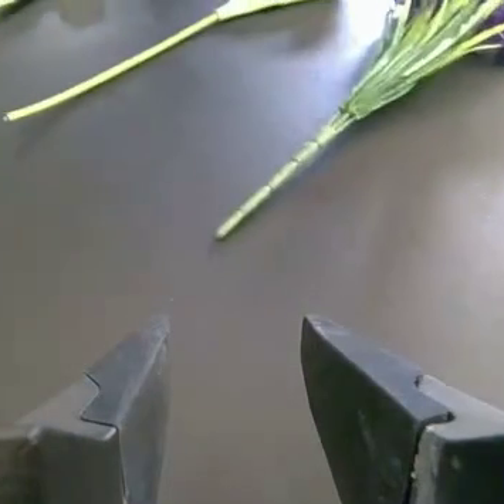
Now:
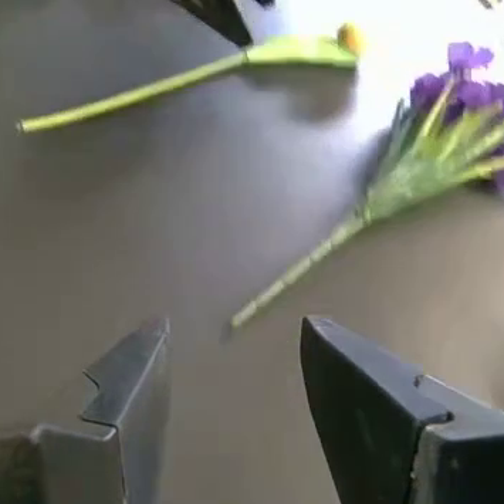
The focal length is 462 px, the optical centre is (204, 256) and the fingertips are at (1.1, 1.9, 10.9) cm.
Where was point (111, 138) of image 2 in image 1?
[94, 110]
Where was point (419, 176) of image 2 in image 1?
[406, 61]
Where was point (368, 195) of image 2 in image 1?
[352, 93]
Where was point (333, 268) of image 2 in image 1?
[323, 165]
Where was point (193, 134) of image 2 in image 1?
[174, 90]
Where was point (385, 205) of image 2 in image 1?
[372, 96]
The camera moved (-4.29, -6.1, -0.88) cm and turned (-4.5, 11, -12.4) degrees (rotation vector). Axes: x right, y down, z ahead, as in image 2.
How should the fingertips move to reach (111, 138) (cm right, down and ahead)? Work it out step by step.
In image 1: (94, 110)
Lens distortion: small
With the camera's turn undone = (94, 110) rotated by (4.5, -11, 12.4) degrees = (33, 26)
Disparity in y = 26 - 138 = -112 px
Pixels from centre = 26 - 256 = -230 px
Depth = (focal length * move down - pixels from centre * move ahead) / disparity = (462 * (-6.1) - (-230) * (-0.88)) / (-112) = (-2818.2 - 202.4) / (-112) = -3020.6 / (-112) = 27.0 cm
Right of the camera = (x - centre x) * depth / focal length = (111 - 204) * 27.0 / 462 = -5.4 cm
Down from the camera = (y - centre y) * depth / focal length = (138 - 256) * 27.0 / 462 = -6.9 cm
From the fingertips = (right, down, depth) - fingertips = (-5.4, -6.9, 27.0) - (1.1, 1.9, 10.9) = (-6.5, -8.8, 16.1) cm
Between the fingers? no
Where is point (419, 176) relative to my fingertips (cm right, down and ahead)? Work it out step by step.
In image 1: (406, 61)
Lens distortion: small
With the camera's turn undone = (406, 61) rotated by (4.5, -11, 12.4) degrees = (351, 70)
Disparity in y = 70 - 176 = -106 px
Pixels from centre = 70 - 256 = -186 px
Depth = (focal length * move down - pixels from centre * move ahead) / disparity = (462 * (-6.1) - (-186) * (-0.88)) / (-106) = (-2818.2 - 163.68) / (-106) = -2981.88 / (-106) = 28.1 cm
Right of the camera = (x - centre x) * depth / focal length = (419 - 204) * 28.1 / 462 = 13.1 cm
Down from the camera = (y - centre y) * depth / focal length = (176 - 256) * 28.1 / 462 = -4.9 cm
From the fingertips = (right, down, depth) - fingertips = (13.1, -4.9, 28.1) - (1.1, 1.9, 10.9) = (12.0, -6.8, 17.2) cm
Between the fingers? no
